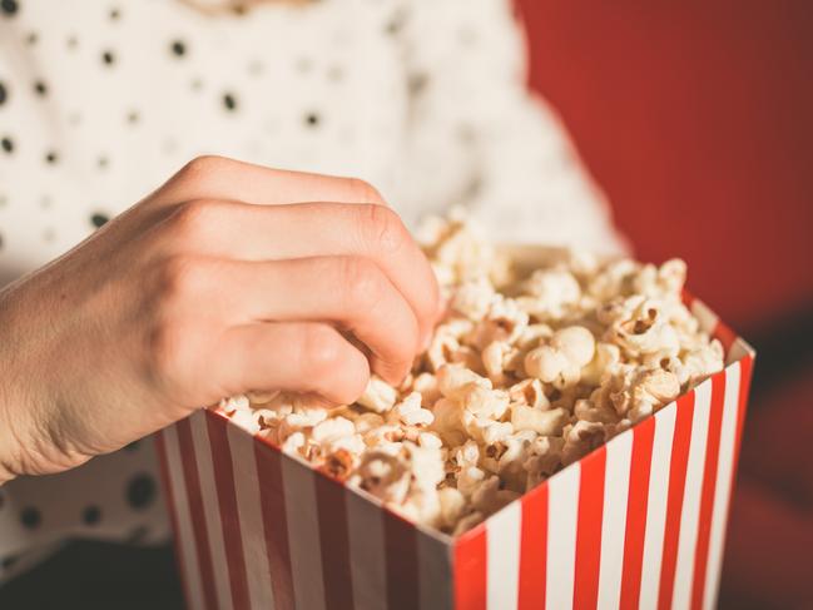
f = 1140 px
**Question:** How far back from the lens is the popped popcorn piece at 539,420? No need to be exact.
**Answer:** approx. 31 centimeters

